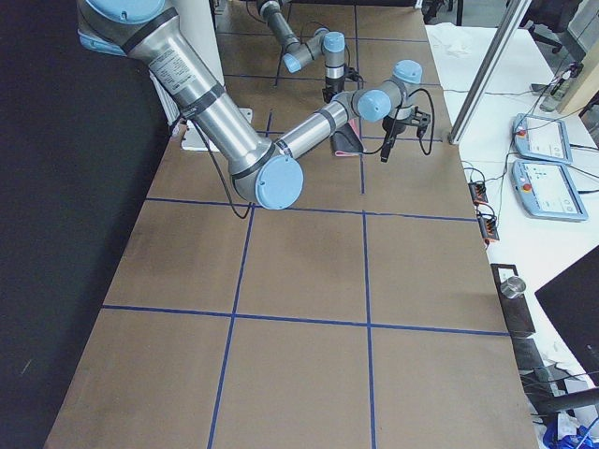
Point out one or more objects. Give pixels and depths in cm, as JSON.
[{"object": "metal cup", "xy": [510, 288], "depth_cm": 107.9}, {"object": "black tray", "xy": [516, 311], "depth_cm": 106.9}, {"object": "aluminium frame post", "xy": [514, 18], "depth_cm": 101.9}, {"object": "black monitor", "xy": [570, 300], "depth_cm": 88.2}]
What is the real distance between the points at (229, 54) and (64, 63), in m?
1.085
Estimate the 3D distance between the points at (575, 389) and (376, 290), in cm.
60.5
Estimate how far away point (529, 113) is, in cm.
170.0
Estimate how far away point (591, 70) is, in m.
1.523
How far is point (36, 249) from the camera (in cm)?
87.1
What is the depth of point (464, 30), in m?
2.190
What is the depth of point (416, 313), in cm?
102.9
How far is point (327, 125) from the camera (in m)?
0.952
